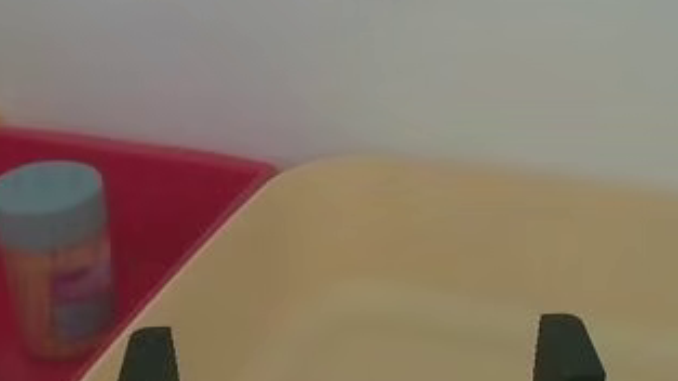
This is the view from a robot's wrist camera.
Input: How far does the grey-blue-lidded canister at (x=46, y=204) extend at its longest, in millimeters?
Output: around 87 millimeters
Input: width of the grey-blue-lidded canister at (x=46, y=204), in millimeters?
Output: around 44 millimeters
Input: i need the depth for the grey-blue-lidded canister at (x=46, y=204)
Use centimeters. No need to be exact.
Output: around 36 centimeters
